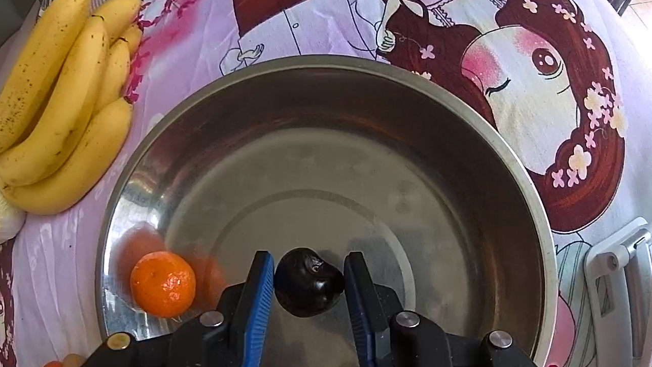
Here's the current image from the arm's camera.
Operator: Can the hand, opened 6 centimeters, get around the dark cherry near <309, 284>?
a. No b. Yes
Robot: b
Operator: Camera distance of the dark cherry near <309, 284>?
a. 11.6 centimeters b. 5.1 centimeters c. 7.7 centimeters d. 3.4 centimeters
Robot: a
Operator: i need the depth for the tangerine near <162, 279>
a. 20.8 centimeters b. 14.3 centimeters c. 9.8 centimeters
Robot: b
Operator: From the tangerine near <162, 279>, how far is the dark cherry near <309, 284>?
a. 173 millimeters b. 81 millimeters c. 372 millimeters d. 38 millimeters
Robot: b
